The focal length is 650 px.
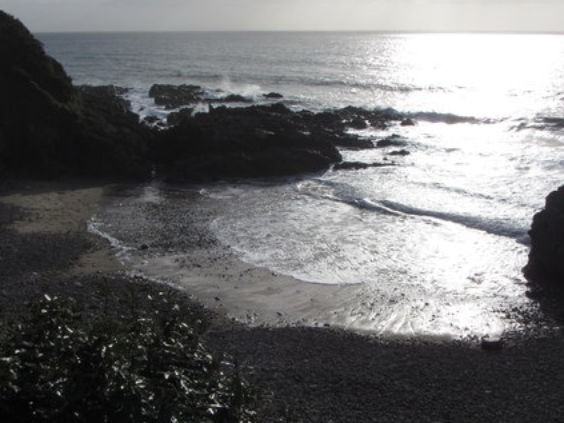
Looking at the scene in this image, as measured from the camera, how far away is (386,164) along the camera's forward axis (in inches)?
1204

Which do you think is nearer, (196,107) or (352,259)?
(352,259)

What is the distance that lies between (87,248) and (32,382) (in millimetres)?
13855

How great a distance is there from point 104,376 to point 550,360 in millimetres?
9950

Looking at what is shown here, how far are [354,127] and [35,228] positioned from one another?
25787 millimetres

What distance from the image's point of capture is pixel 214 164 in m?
28.1

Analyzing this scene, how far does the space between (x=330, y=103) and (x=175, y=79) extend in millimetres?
24893

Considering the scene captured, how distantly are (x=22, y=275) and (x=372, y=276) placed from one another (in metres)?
8.07

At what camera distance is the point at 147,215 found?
70.0ft

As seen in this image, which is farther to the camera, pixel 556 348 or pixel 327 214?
pixel 327 214

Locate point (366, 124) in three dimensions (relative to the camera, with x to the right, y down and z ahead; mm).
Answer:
(5489, -5647, 42216)

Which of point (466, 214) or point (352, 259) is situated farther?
point (466, 214)

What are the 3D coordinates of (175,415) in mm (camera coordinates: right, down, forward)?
(-630, 1212, 3893)

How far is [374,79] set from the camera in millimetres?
75037

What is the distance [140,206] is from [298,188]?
21.3 ft

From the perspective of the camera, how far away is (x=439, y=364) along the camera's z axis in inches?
445

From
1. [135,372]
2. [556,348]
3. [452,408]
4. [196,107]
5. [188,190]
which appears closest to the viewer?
[135,372]

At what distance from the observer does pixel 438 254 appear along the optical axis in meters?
17.6

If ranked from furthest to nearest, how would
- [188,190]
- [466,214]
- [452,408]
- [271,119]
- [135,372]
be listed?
[271,119] → [188,190] → [466,214] → [452,408] → [135,372]

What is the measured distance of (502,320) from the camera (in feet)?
44.2

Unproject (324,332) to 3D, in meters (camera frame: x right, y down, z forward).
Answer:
(0.83, 2.37, 12.58)

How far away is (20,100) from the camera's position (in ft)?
86.7

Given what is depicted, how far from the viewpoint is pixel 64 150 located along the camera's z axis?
2658 cm
